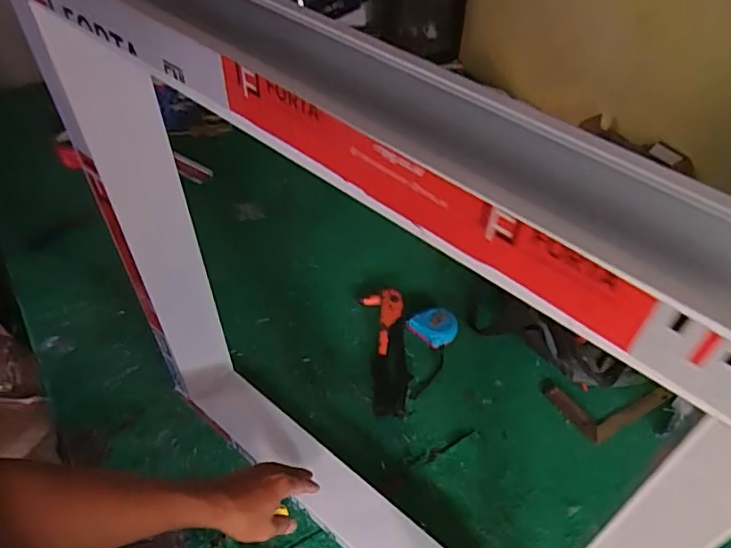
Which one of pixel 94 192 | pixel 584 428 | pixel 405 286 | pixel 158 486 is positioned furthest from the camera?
pixel 405 286

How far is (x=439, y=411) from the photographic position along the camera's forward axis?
83.3 centimetres

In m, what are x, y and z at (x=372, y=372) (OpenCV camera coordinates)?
(0.011, 0.164, 0.893)

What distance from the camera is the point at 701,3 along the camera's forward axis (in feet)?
4.624

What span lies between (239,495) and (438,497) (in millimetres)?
293

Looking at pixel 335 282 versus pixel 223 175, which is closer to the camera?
pixel 335 282

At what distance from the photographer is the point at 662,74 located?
163.1 cm

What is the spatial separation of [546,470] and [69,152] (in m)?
1.077

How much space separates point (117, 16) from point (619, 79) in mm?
1650

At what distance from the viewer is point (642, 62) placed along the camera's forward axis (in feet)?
5.391

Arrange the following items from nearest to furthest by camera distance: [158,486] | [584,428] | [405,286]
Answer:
[158,486] → [584,428] → [405,286]

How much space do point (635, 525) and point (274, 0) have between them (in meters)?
0.367

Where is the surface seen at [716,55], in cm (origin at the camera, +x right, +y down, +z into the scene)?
(89.1, -53.9, 149.4)

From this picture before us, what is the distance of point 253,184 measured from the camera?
113.4 centimetres

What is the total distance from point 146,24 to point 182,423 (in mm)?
581

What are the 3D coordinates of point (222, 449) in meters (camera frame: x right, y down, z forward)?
(-0.202, 0.251, 0.775)

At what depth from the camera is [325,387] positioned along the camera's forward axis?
34.08 inches

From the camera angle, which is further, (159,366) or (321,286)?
(321,286)

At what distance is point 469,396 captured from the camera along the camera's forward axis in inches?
33.63

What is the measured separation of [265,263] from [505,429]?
1.658 feet

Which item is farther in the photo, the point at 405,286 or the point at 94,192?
the point at 405,286

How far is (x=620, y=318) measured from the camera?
216 millimetres

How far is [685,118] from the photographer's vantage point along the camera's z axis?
1.643m
